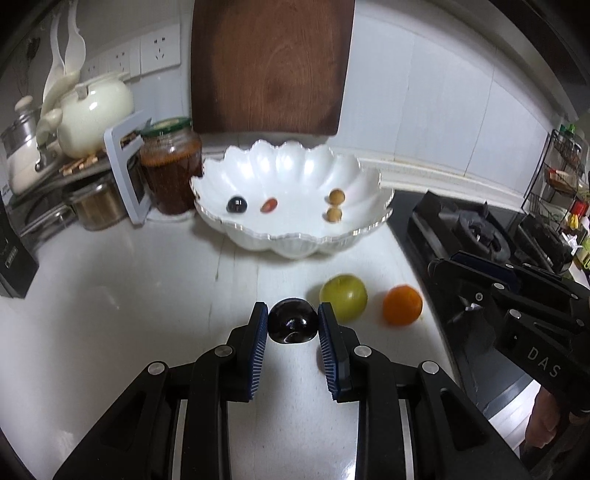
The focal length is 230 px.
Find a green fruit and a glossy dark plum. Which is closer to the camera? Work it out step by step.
Green fruit: pixel (345, 292), depth: about 20.0 cm
Glossy dark plum: pixel (291, 319), depth: about 11.6 cm
Depths: 11.6 < 20.0
Closer: glossy dark plum
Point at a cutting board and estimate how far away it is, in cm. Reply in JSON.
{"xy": [269, 64], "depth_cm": 27.8}
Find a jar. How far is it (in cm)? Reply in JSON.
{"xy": [170, 156], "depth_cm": 26.1}
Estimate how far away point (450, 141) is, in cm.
40.7
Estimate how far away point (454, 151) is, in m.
0.42
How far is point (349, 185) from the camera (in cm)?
37.6
